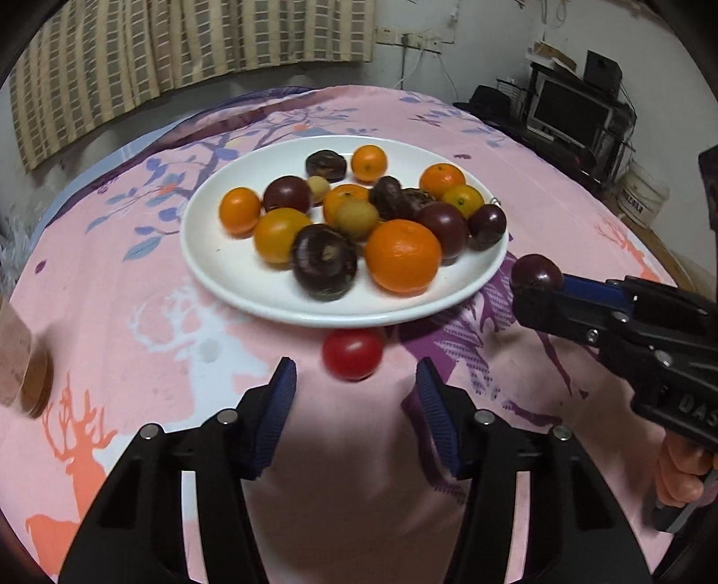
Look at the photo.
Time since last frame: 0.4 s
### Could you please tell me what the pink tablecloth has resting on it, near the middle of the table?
A white plate holding assorted fruit is resting on the pink tablecloth.

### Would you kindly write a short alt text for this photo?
Black gripper jaws reach toward a small red fruit beside a white plate of assorted fruit on a pink patterned tablecloth.

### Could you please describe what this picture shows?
The picture shows a table with a pink deer-patterned cloth and a plate of colourful round fruit, with black gripper jaws in the foreground, another gripper holding a dark round fruit at the right, and a curtain and a dark screen in the background.

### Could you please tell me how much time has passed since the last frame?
It has been 0.4 s since the last frame.

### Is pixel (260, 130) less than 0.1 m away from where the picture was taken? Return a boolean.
false

